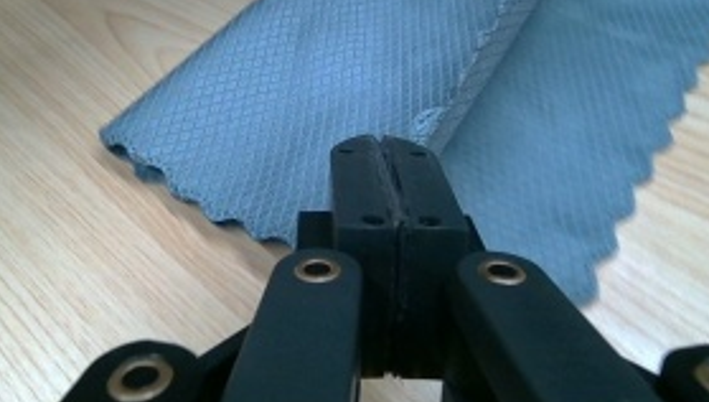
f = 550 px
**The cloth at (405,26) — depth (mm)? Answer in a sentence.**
Relative to the camera, the cloth at (405,26) sits at a depth of 179 millimetres.

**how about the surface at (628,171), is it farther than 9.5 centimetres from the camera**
Yes.

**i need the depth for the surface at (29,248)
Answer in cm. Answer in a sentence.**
The surface at (29,248) lies at roughly 13.9 centimetres from the camera.

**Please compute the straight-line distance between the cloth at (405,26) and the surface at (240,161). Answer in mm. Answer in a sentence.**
A straight line from the cloth at (405,26) to the surface at (240,161) would be 77 millimetres long.

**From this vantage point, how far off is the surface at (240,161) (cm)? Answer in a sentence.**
The range from the camera to the surface at (240,161) is 13.9 centimetres.

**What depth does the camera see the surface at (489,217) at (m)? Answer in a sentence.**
The surface at (489,217) has a depth from the camera of 0.137 metres.

